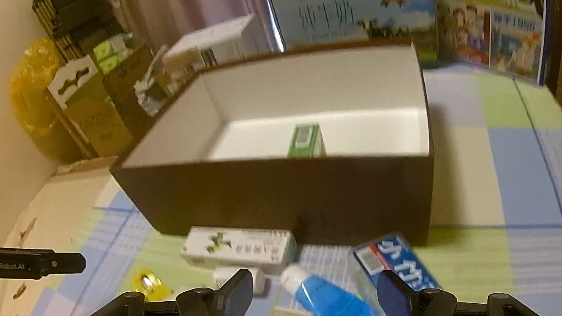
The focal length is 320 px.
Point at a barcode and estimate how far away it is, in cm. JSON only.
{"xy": [368, 258], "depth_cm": 26.0}
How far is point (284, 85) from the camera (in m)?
0.46
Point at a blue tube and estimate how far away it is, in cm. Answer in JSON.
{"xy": [344, 315], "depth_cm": 25.5}
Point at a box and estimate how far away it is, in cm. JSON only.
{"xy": [212, 162], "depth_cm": 26.4}
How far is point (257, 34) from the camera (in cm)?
59.0
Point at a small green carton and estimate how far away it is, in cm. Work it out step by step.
Location: (307, 143)
Endpoints: (291, 140), (322, 140)
Apparent size = 322 - 291 = 31 px
Actual size ~ 3.6 cm
Distance = focal length * actual size / apparent size = 320 * 3.6 / 31 = 37.2 cm
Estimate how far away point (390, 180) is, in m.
0.24
